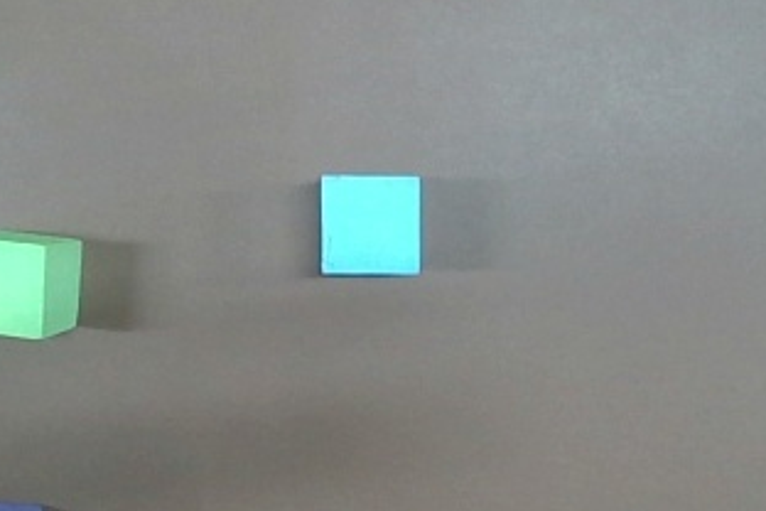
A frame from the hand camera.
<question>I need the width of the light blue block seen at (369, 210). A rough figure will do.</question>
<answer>Approximately 6 centimetres.</answer>
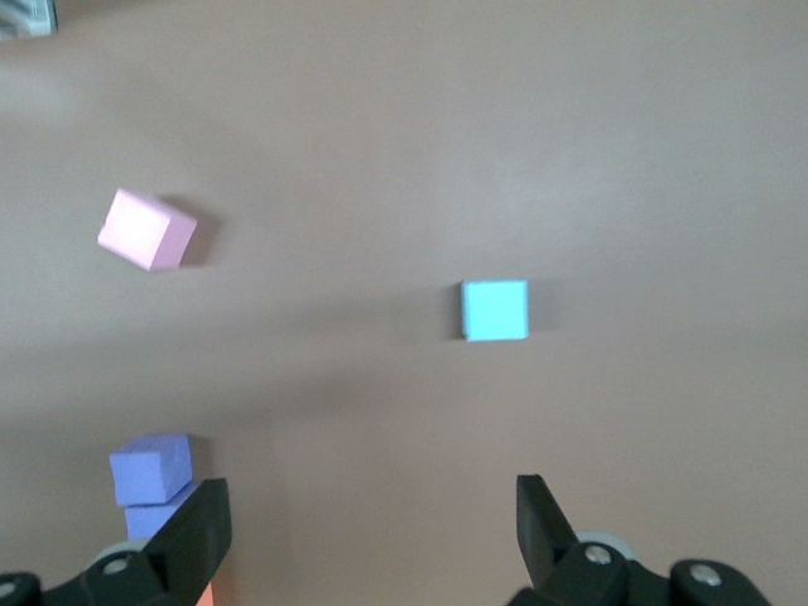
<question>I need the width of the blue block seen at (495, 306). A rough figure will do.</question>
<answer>Approximately 6 centimetres.</answer>
